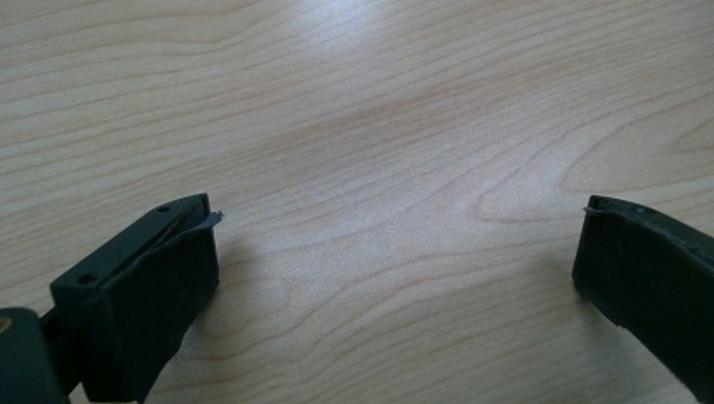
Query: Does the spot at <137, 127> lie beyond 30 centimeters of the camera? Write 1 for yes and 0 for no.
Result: 0
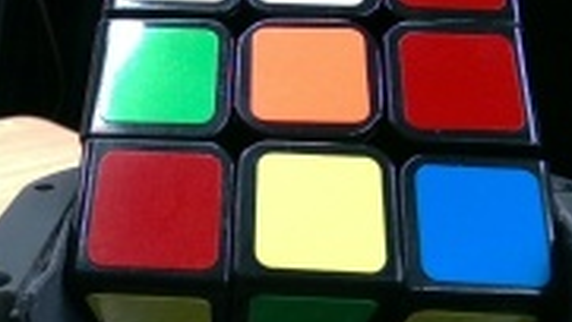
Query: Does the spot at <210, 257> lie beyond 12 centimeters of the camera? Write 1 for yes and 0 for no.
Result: 0
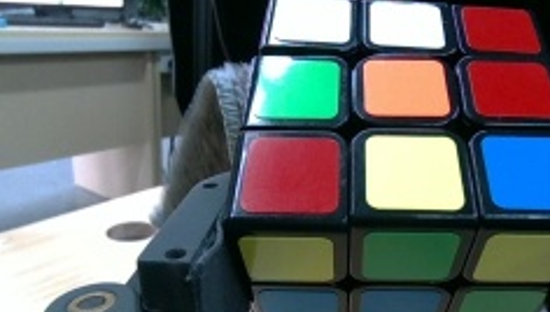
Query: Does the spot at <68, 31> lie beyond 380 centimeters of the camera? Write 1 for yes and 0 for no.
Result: 0
